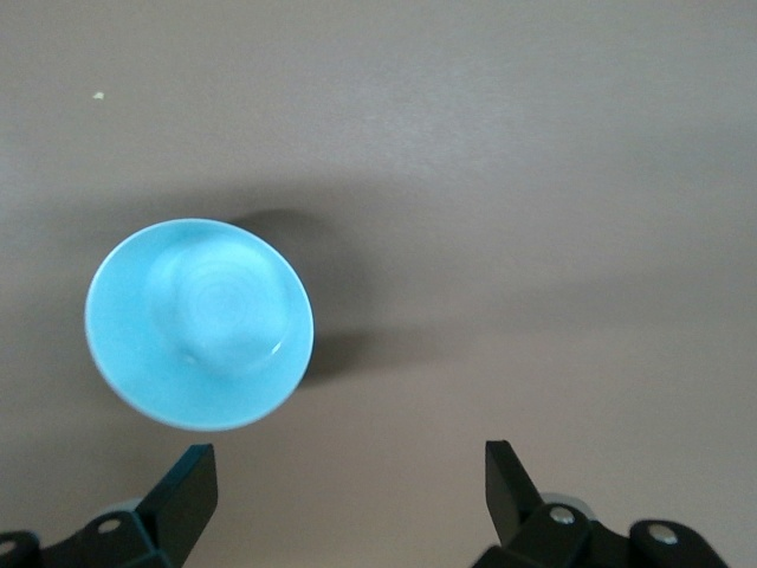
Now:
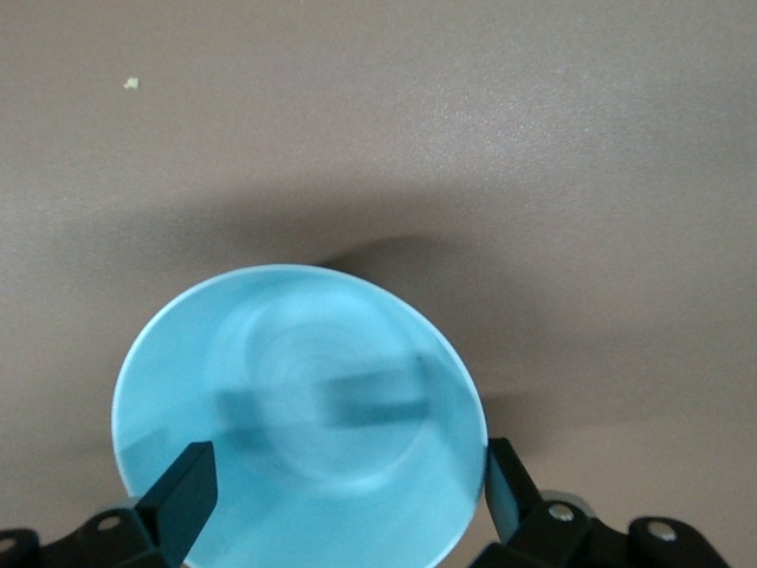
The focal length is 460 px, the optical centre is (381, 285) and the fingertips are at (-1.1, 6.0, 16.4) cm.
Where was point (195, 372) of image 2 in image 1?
[139, 293]
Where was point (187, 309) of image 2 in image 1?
[131, 249]
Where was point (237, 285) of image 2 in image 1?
[165, 233]
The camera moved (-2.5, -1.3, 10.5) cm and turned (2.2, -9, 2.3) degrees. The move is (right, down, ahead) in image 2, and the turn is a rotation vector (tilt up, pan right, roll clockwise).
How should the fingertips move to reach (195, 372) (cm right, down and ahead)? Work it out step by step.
In image 1: (139, 293)
Lens distortion: small
Without the rotation = (139, 293) rotated by (-2.2, 9, -2.3) degrees = (225, 317)
Shift in y = 317 − 372 = -55 px
Pixels from centre = 317 − 285 = 32 px
Depth = (focal length × move down − pixels from centre × move ahead) / shift = (460 × (-1.3) − 32 × 10.5) / (-55) = (-598 − 336) / (-55) = -934 / (-55) = 17.0 cm
Right of the camera = (x − centre x) × depth / focal length = (195 − 381) × 17.0 / 460 = -6.9 cm
Down from the camera = (y − centre y) × depth / focal length = (372 − 285) × 17.0 / 460 = 3.2 cm
From the fingertips = (right, down, depth) − fingertips = (-6.9, 3.2, 17.0) − (-1.1, 6.0, 16.4) = (-5.8, -2.8, 0.6) cm
Between the fingers? no
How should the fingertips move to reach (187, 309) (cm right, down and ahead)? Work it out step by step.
In image 1: (131, 249)
Lens distortion: small, but the parallax is too slight for a reliable depth
Depth by eye ≈ 15.0 cm
Right of the camera = (x − centre x) × depth / focal length = (187 − 381) × 15.0 / 460 = -6.3 cm
Down from the camera = (y − centre y) × depth / focal length = (309 − 285) × 15.0 / 460 = 0.8 cm
From the fingertips = (right, down, depth) − fingertips = (-6.3, 0.8, 15.0) − (-1.1, 6.0, 16.4) = (-5.2, -5.2, -1.4) cm
Between the fingers? no
